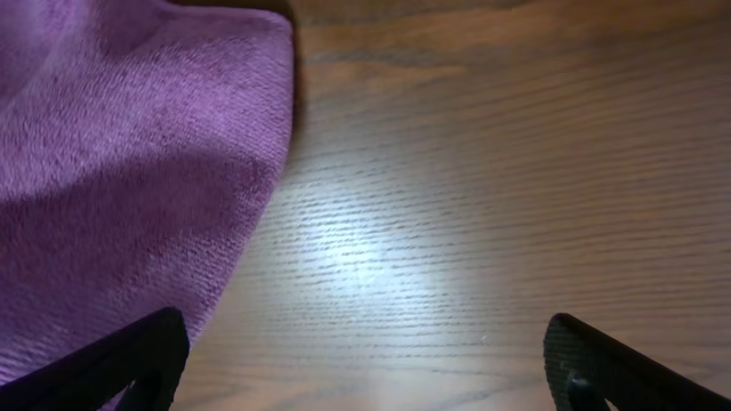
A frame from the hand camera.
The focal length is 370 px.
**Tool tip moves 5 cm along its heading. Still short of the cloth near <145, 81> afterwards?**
Yes.

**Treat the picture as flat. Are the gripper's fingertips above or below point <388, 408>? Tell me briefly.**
The gripper's fingertips appear above point <388, 408> in the picture.

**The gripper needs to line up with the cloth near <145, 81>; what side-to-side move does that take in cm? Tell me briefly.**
Approximately 9.1 cm to the left.

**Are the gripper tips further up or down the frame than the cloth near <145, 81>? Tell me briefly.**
The gripper tips are further down in the frame.

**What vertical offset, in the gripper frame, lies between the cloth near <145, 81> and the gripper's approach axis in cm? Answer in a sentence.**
Nudge it 5.4 cm up.

